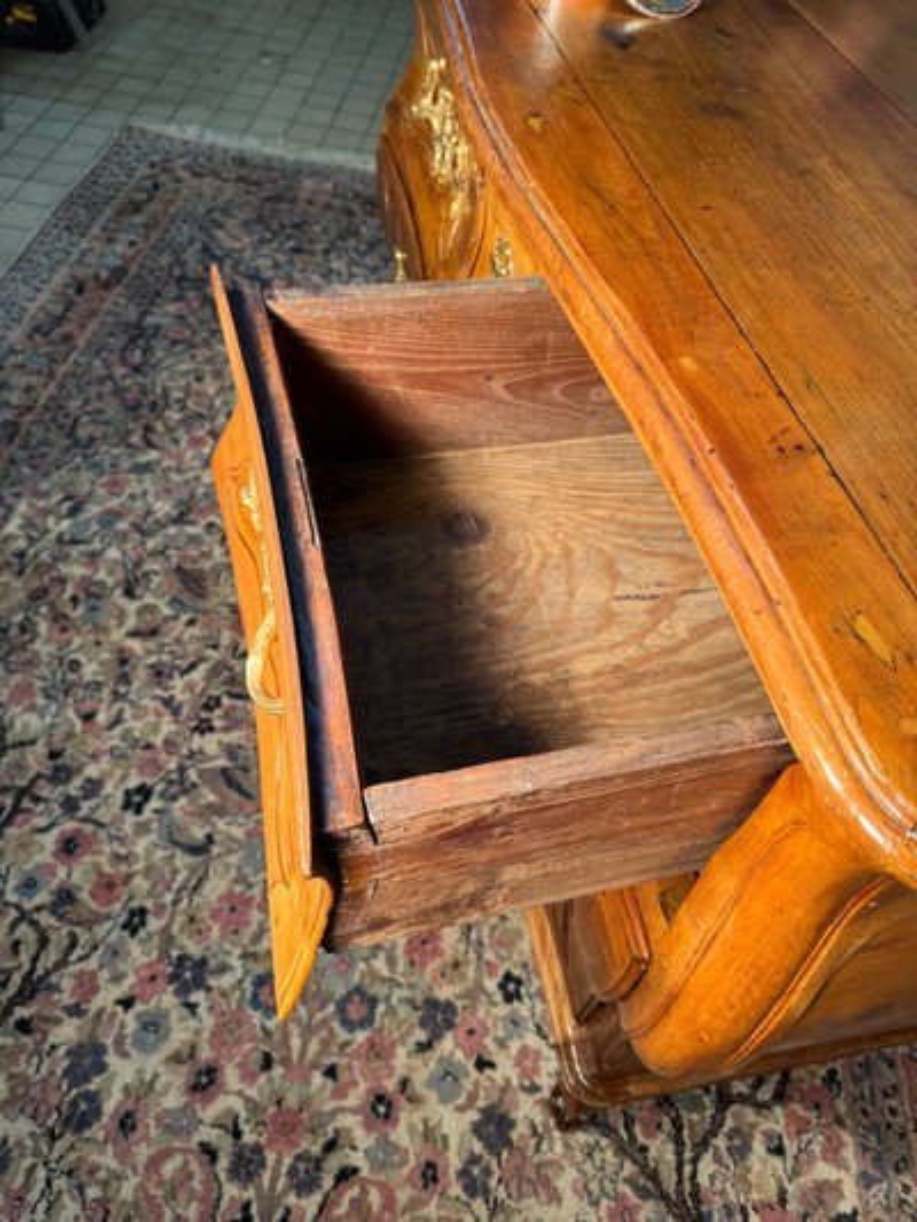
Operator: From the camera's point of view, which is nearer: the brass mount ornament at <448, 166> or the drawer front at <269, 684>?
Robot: the drawer front
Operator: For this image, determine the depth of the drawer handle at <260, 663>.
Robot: about 75.6 centimeters
